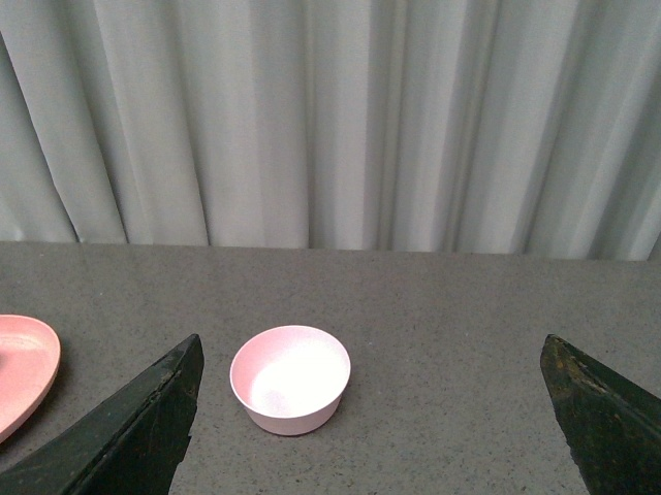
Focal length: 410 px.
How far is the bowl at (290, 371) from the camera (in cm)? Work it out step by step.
Physical size ≈ 12.4 cm
Edges: (250, 417), (332, 335)
Size in the image = √((332 - 250)² + (417 - 335)²) = 116 px
Depth = focal length × physical size / size in the image = 410 × 12.4 / 116 = 43.8 cm
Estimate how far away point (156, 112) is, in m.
0.59
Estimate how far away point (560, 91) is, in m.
0.59
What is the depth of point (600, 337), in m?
0.53
